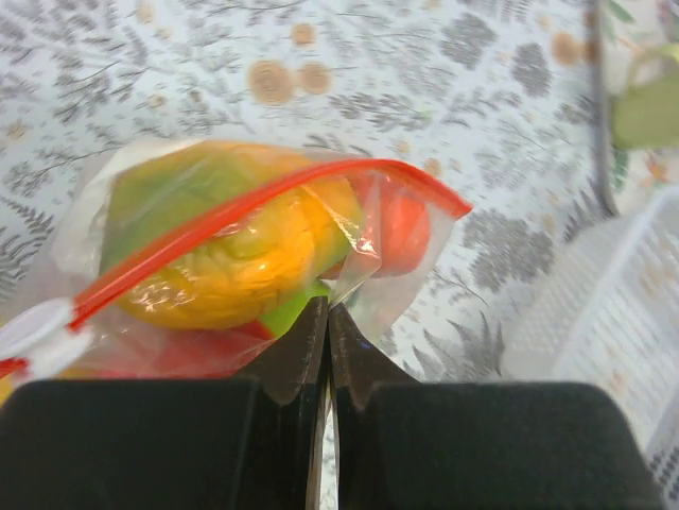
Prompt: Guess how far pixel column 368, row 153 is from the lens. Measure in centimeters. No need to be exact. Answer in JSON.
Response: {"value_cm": 39}

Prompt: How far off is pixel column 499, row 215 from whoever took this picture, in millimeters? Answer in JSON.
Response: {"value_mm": 448}

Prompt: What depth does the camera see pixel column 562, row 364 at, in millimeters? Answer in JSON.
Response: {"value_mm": 343}

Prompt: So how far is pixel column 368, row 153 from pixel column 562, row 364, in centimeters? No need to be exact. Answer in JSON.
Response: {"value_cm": 25}

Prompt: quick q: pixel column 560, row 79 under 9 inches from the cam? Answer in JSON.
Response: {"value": false}

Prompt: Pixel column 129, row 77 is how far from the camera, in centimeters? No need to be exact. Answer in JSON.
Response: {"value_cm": 32}

